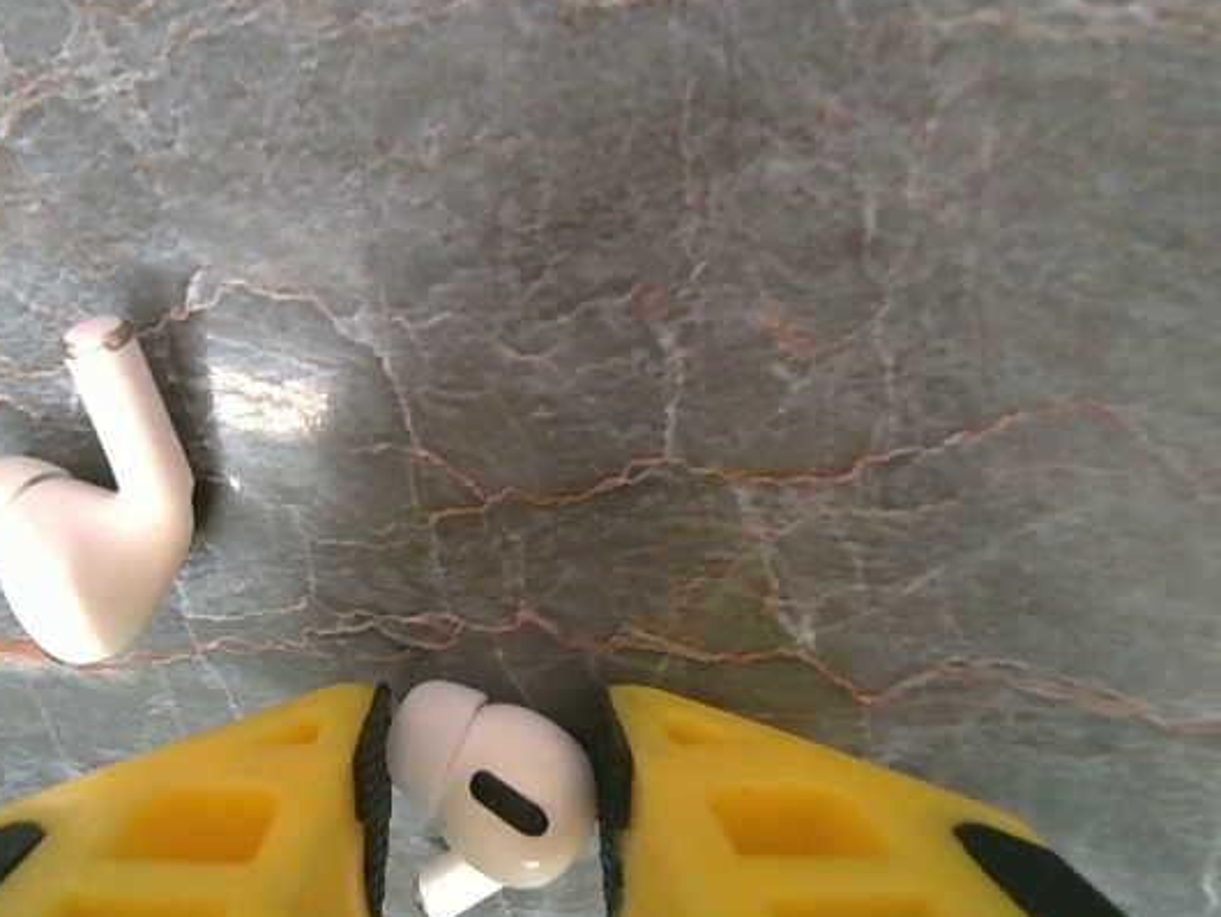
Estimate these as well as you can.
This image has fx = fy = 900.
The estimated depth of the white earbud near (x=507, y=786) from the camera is 3.3 in.
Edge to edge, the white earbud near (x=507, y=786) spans 0.7 in.
